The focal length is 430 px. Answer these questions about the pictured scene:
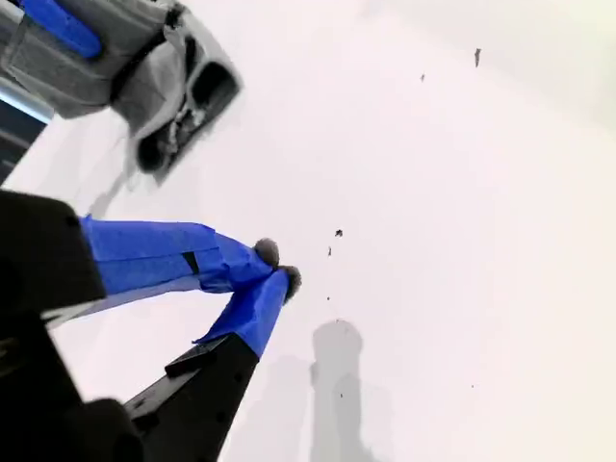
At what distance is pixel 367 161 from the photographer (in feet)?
0.573

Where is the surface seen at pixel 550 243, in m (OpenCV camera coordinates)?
(0.068, 0.004, 0.124)

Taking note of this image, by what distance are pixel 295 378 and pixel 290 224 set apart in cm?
6.3

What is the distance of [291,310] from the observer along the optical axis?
0.169 meters

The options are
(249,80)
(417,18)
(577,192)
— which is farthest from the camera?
(249,80)

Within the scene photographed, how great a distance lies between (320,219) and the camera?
17.7 cm

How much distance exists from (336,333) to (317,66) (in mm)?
137

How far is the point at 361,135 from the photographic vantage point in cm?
18.2

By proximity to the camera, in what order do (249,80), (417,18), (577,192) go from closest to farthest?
(577,192) → (417,18) → (249,80)

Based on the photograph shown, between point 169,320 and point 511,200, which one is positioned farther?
point 169,320

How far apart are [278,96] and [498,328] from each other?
0.534 feet

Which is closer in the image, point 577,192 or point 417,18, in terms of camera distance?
point 577,192

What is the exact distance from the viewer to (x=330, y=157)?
0.189 m

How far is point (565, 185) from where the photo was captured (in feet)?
0.418

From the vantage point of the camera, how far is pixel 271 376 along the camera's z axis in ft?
0.540

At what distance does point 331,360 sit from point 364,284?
29 millimetres

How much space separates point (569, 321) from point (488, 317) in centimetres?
2.1

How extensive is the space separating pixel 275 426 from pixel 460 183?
10.7 cm

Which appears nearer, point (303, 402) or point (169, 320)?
point (303, 402)

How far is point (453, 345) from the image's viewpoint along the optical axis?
0.130 meters

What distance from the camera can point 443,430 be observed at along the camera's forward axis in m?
0.123

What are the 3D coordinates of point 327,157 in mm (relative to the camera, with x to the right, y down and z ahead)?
(7, -32, 190)

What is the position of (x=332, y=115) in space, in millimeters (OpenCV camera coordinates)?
(10, -53, 199)
